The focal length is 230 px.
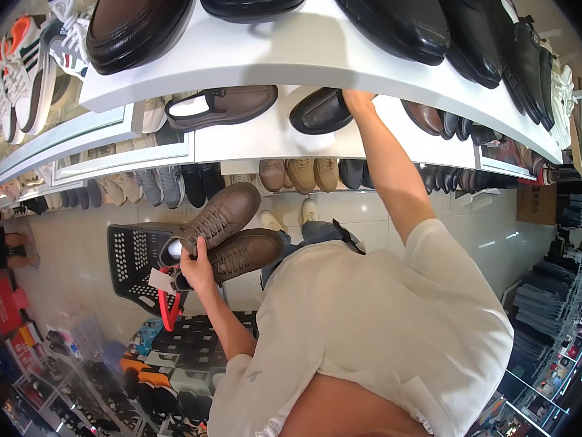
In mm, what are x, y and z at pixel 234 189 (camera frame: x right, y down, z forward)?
(-123, -63, 482)

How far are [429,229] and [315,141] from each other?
36.6 centimetres

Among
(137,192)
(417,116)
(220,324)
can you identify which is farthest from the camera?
(137,192)

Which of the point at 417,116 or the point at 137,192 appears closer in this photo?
the point at 417,116

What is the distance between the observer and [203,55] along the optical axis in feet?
0.409

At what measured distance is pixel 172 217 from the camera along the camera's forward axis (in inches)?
50.26

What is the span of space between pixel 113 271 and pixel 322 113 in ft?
3.679

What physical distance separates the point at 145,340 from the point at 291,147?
4.539ft

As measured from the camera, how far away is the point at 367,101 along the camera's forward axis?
0.342m

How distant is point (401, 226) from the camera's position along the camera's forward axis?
32.9 centimetres

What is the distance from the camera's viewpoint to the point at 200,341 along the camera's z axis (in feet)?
3.475

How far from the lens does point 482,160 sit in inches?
24.54

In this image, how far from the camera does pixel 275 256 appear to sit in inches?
20.79

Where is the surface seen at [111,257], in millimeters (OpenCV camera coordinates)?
(-860, 189, 814)

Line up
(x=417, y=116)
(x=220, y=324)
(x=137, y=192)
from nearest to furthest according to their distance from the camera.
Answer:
(x=220, y=324)
(x=417, y=116)
(x=137, y=192)

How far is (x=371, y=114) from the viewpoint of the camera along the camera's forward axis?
34.7 centimetres

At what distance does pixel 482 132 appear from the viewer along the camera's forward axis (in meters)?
0.553

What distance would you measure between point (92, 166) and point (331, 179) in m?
0.920

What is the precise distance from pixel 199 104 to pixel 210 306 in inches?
17.00

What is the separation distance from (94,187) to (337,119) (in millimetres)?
1244

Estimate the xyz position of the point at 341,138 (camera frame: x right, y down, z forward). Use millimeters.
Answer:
(129, -203, 538)
